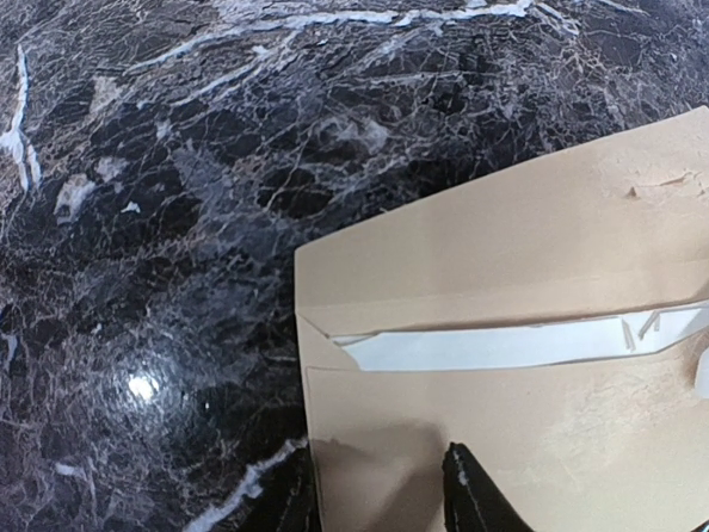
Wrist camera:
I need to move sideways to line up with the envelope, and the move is 8.3 centimeters right.
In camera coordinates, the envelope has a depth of 11.1 centimeters.
